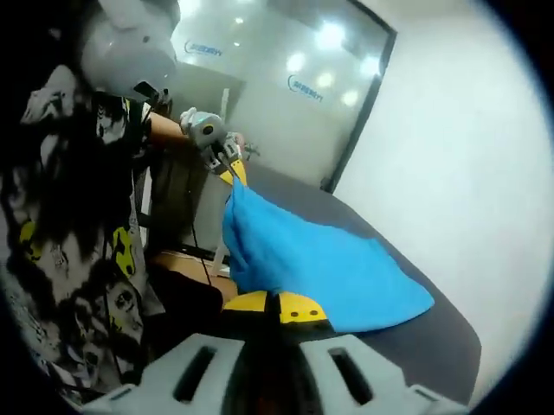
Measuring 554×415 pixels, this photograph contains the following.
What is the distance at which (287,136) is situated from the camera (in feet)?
3.404

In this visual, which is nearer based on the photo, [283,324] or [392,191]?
[283,324]

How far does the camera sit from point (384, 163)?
0.849 m

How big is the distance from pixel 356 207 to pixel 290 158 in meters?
0.498

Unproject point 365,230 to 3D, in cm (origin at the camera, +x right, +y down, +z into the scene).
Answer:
(37.0, 9.5, 68.3)

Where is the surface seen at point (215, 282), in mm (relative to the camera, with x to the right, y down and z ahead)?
(-389, 491, 1082)

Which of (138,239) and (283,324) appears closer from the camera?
(283,324)

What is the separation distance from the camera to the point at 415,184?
646 mm

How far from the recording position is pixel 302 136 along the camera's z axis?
41.48 inches

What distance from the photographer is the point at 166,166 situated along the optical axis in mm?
852

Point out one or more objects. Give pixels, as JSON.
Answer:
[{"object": "glass partition", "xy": [277, 95]}, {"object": "dark grey table", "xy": [437, 341]}, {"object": "cloth", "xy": [320, 264]}, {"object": "black patterned shirt", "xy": [78, 199]}, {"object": "white wall", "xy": [450, 156]}]

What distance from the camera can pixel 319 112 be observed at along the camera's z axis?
3.288ft

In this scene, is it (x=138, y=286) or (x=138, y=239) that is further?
(x=138, y=239)

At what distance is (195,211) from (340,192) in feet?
3.165

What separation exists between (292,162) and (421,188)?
76.5cm

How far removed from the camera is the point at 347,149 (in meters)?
1.130

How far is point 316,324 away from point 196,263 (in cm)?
127.2

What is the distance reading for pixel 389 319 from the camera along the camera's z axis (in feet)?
0.664
